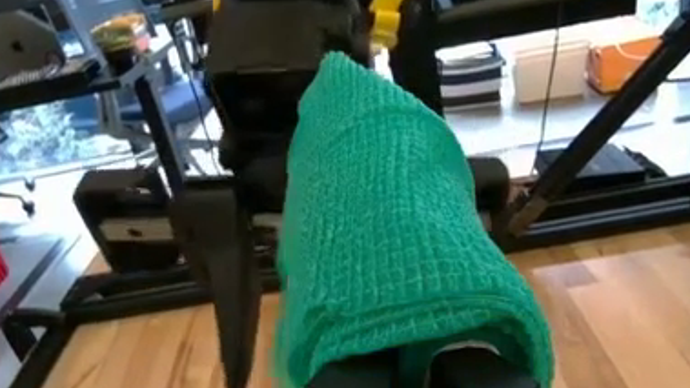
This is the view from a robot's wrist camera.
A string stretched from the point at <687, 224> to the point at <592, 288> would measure 15.8 cm.
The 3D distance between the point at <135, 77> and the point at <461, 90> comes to 174.9 cm.
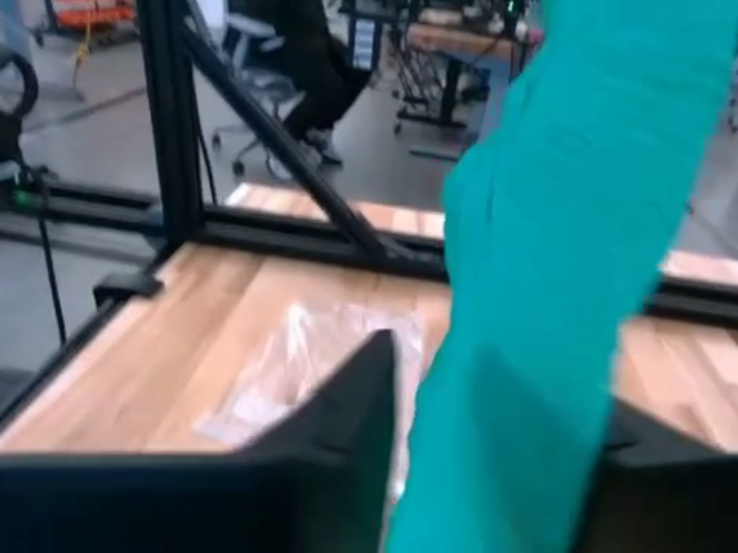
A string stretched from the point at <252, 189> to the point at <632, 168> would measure 70.0 cm.
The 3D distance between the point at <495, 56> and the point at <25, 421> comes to 185.3 cm.
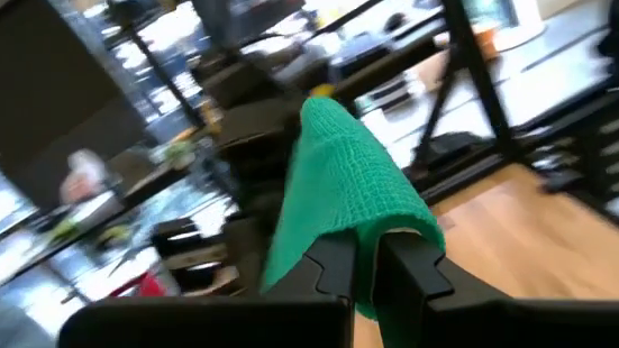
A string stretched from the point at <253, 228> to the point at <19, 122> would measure 393.6 cm.
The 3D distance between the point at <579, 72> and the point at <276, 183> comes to 273.9 cm.
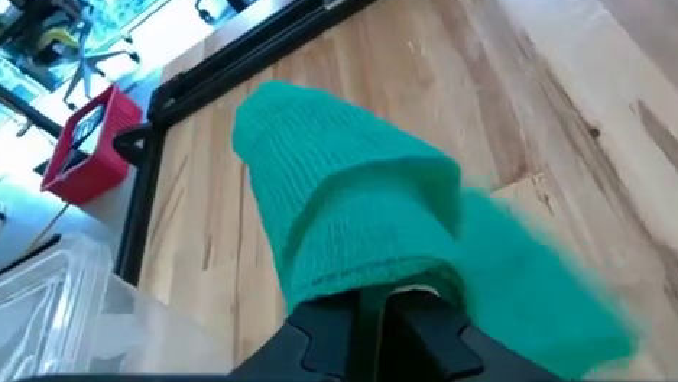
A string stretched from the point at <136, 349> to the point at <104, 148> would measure 221.6 cm.
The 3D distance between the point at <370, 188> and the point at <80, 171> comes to 244.6 cm.
